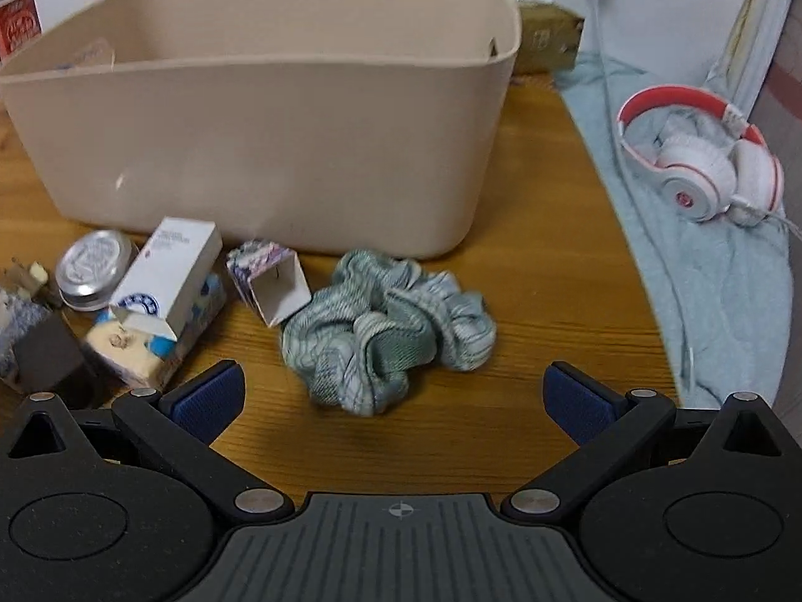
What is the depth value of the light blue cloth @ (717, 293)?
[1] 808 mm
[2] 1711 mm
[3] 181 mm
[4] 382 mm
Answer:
4
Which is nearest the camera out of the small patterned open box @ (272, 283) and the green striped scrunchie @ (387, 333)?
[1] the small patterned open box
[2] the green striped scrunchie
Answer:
2
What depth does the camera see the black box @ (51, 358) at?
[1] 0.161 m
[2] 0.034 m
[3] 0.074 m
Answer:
1
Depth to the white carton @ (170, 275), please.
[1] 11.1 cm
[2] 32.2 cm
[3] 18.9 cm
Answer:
3
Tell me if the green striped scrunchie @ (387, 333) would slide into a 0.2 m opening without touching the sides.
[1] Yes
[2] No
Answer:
1
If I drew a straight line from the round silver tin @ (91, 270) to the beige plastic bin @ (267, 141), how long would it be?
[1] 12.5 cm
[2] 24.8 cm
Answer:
1
